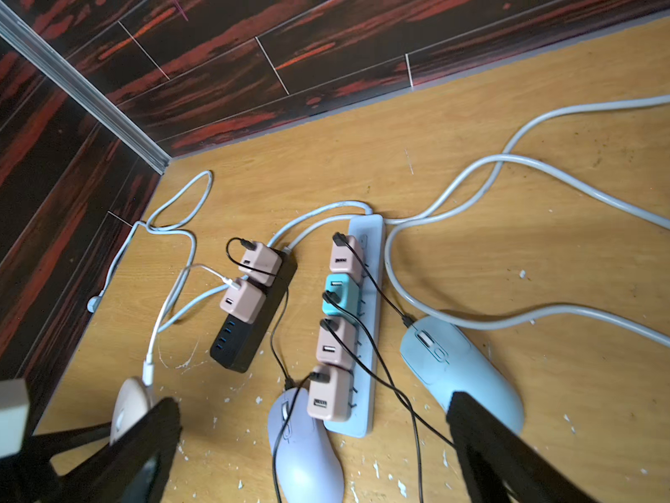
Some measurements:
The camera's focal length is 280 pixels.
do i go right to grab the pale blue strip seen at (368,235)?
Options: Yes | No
Yes
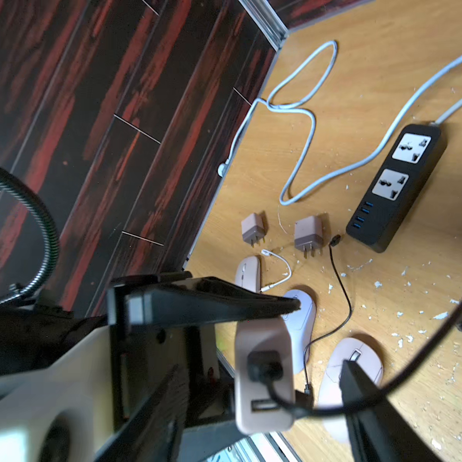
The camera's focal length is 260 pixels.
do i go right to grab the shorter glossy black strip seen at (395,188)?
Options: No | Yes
Yes
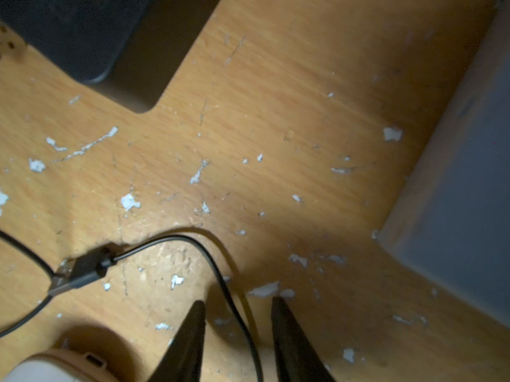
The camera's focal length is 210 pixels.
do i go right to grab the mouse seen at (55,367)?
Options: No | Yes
No
